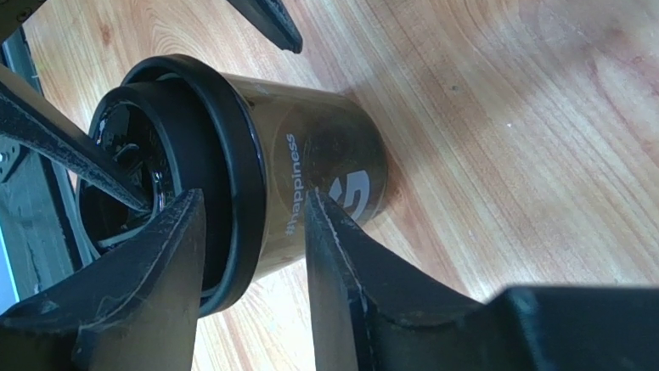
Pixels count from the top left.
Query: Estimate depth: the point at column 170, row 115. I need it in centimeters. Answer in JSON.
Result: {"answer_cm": 16}
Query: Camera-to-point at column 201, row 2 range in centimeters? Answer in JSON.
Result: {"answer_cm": 31}
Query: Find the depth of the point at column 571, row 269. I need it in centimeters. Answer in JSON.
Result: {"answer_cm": 20}
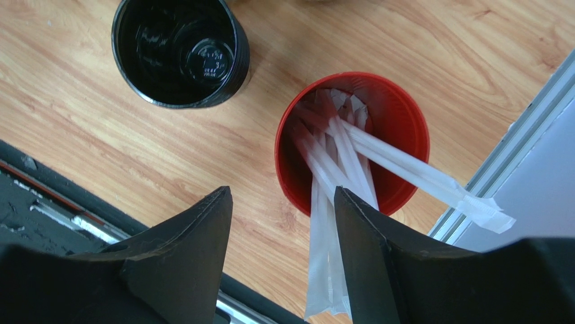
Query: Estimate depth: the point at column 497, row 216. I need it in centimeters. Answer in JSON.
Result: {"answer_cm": 15}
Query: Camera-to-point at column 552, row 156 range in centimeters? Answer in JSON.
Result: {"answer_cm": 35}
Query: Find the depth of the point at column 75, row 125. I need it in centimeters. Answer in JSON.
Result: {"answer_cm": 36}
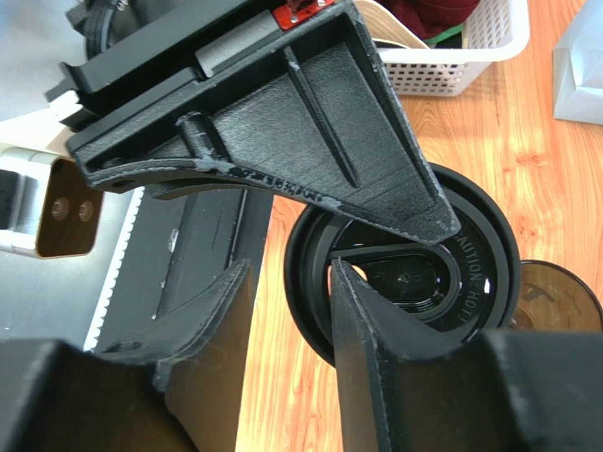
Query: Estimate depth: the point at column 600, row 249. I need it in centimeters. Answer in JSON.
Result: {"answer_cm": 42}
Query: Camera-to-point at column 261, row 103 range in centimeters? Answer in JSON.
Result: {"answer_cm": 14}
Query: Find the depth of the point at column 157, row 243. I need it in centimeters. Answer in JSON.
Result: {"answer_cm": 45}
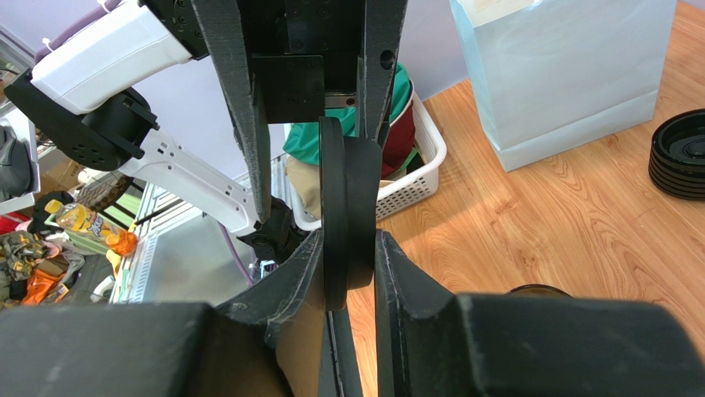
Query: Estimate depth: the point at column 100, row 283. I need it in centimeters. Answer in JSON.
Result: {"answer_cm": 250}
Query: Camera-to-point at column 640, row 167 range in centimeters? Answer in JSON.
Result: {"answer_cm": 48}
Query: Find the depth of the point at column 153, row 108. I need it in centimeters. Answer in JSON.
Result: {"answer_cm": 74}
